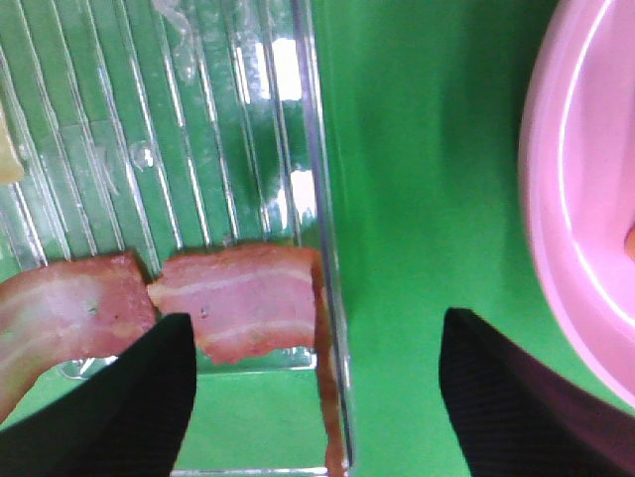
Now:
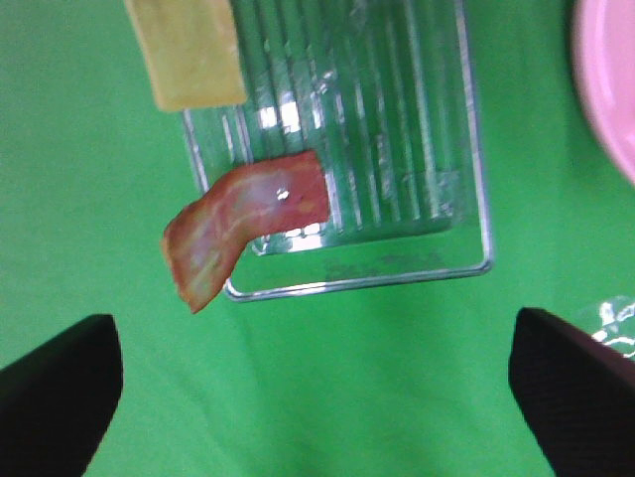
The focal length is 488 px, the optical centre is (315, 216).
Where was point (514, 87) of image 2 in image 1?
[427, 181]
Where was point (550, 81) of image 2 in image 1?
[482, 176]
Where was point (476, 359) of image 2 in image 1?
out of view
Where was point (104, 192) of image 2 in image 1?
out of view
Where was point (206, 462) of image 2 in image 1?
out of view
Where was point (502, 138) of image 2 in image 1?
[408, 250]
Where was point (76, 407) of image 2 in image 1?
on the gripper
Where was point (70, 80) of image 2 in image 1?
out of view
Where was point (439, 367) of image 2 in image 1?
out of view
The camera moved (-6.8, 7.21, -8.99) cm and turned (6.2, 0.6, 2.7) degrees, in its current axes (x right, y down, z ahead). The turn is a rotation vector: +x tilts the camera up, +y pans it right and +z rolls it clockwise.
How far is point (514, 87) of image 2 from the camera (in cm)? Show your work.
Same point in image 1: (427, 181)
Lens distortion: small
With the camera's turn undone = (427, 181) rotated by (-6.2, -0.6, -2.7) degrees = (421, 229)
Shift in y = 229 − 87 = 142 px
Pixels from centre = 229 − 216 = 13 px
Depth = (focal length × move down − pixels from centre × move ahead) ÷ shift = (488 × 7.21 − 13 × (-8.99)) ÷ 142 = (3518.48 − (-116.87)) ÷ 142 = 3635.35 ÷ 142 = 25.6 cm
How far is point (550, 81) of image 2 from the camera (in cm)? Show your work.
Same point in image 1: (482, 176)
Lens distortion: small
With the camera's turn undone = (482, 176) rotated by (-6.2, -0.6, -2.7) degrees = (475, 221)
Shift in y = 221 − 81 = 140 px
Pixels from centre = 221 − 216 = 5 px
Depth = (focal length × move down − pixels from centre × move ahead) ÷ shift = (488 × 7.21 − 5 × (-8.99)) ÷ 140 = (3518.48 − (-44.95)) ÷ 140 = 3563.43 ÷ 140 = 25.5 cm
